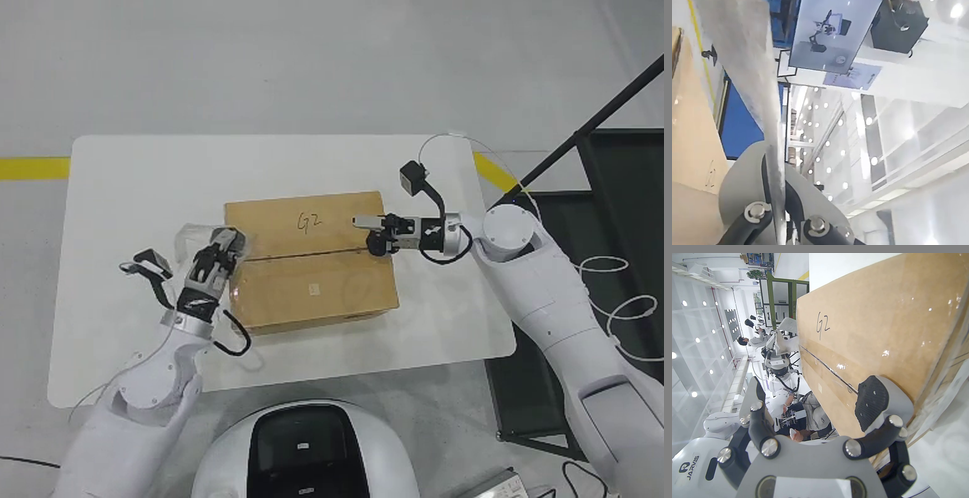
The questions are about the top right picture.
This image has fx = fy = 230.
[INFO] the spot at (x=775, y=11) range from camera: 287.8 centimetres.
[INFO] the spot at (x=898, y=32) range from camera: 384.5 centimetres.
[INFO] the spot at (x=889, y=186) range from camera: 478.4 centimetres.
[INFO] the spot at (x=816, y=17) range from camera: 261.6 centimetres.
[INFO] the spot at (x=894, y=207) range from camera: 517.1 centimetres.
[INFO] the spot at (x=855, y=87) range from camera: 432.5 centimetres.
